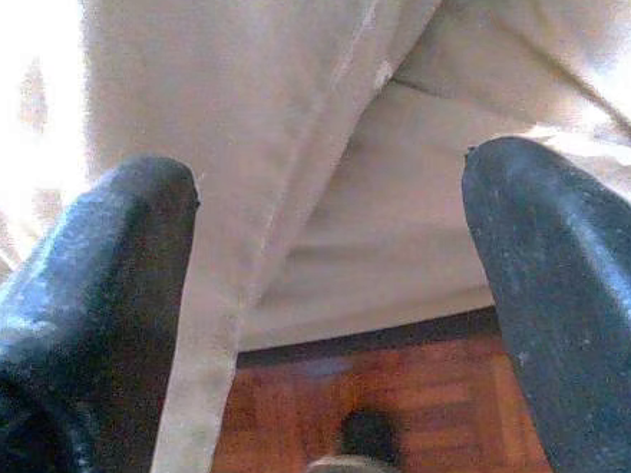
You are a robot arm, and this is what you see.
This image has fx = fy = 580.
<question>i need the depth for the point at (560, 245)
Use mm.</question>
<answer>68 millimetres</answer>
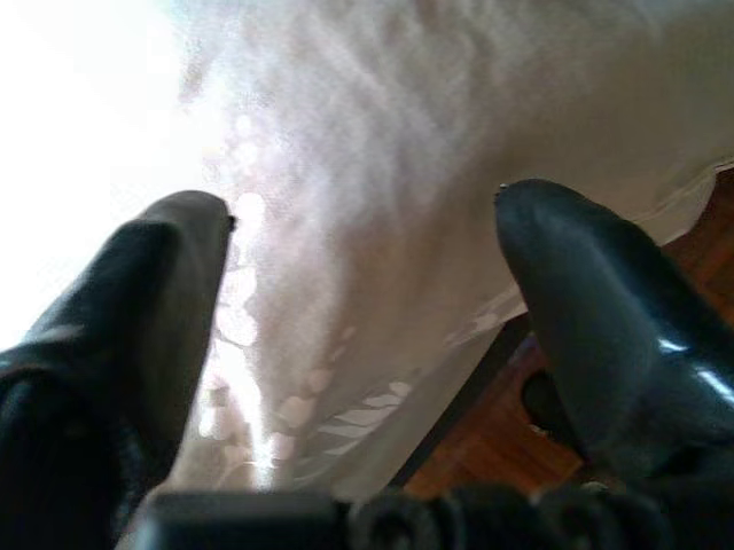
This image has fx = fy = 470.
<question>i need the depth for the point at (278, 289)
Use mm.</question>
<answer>128 millimetres</answer>
